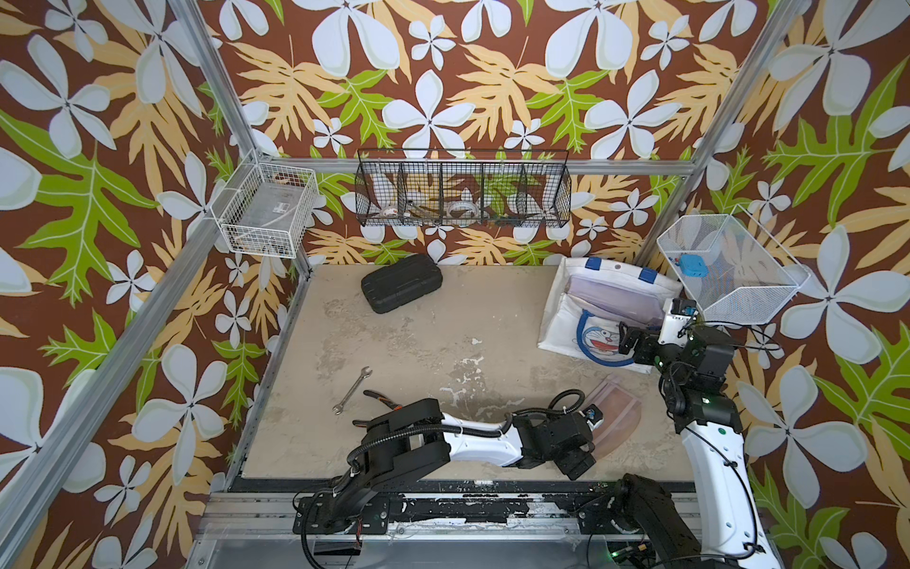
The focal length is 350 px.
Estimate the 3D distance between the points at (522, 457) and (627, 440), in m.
0.417
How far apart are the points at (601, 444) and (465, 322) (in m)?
0.493
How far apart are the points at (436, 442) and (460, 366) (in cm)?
49.3
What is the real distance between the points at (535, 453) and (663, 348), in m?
0.316
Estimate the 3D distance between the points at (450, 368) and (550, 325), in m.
0.306
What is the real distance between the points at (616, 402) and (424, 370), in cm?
52.4
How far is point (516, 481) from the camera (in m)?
0.819
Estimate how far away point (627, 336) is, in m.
0.700
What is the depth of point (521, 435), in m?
0.612
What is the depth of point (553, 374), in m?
0.978
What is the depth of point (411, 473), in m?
0.460
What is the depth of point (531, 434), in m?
0.642
